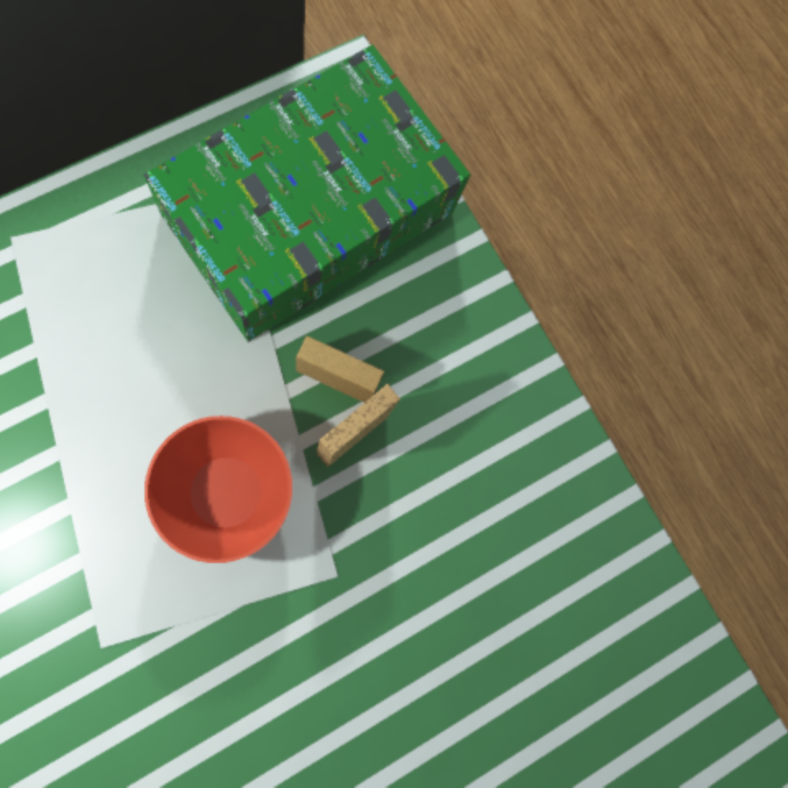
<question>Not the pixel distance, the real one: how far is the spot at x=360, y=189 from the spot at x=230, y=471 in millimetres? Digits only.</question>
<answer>281</answer>
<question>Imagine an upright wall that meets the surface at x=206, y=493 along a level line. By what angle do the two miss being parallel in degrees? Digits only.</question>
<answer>90</answer>
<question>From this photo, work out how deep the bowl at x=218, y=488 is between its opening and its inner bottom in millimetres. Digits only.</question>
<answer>58</answer>
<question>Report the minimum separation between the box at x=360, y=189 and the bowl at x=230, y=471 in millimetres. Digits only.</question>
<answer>82</answer>
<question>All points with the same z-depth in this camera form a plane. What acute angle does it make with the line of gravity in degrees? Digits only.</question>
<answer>77</answer>
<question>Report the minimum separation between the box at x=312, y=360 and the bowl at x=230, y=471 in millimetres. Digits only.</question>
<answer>70</answer>
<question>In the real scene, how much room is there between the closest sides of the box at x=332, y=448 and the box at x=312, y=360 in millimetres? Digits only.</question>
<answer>5</answer>
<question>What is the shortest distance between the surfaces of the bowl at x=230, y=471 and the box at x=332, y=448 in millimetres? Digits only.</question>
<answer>29</answer>
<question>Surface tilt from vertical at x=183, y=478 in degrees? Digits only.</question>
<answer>45</answer>
